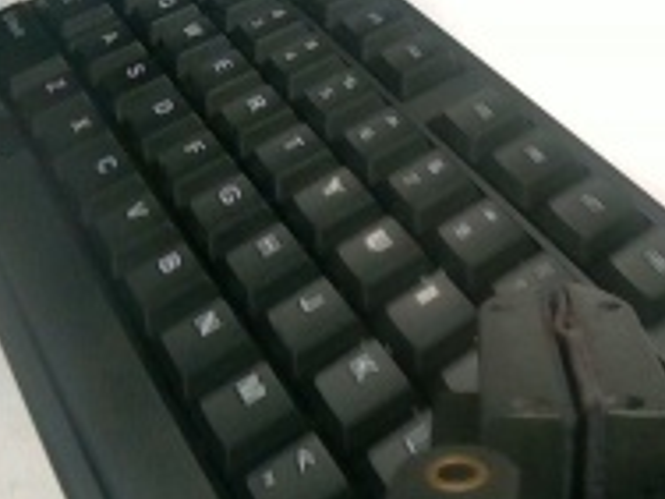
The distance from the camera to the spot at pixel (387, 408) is 13.7 centimetres.
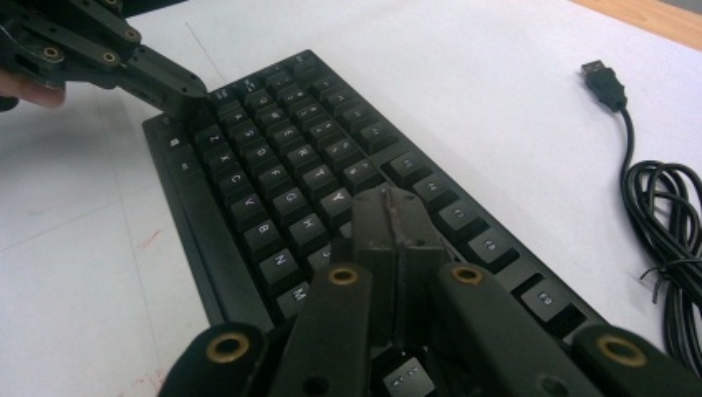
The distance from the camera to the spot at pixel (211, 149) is 20.4 centimetres.
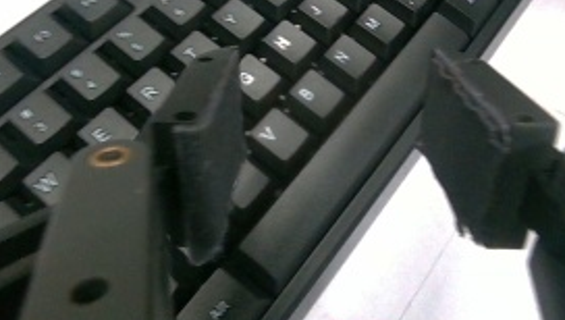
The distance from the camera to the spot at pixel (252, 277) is 12.8 centimetres.
